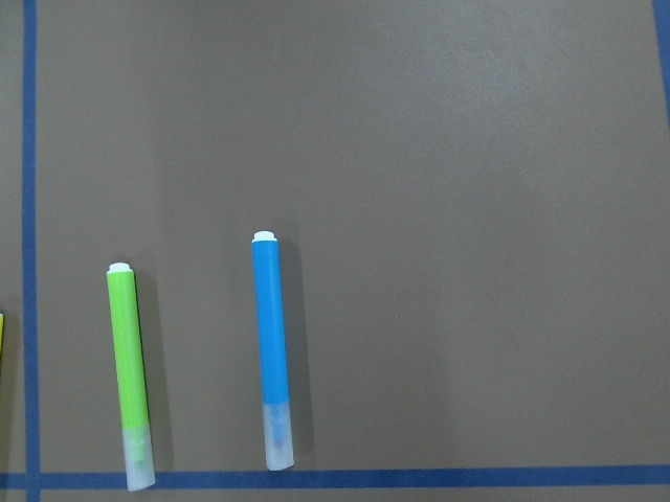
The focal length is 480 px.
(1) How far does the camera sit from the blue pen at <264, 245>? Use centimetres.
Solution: 28.0 centimetres
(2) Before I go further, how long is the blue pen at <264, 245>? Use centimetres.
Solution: 13.4 centimetres
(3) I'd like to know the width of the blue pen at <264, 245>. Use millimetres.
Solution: 14 millimetres
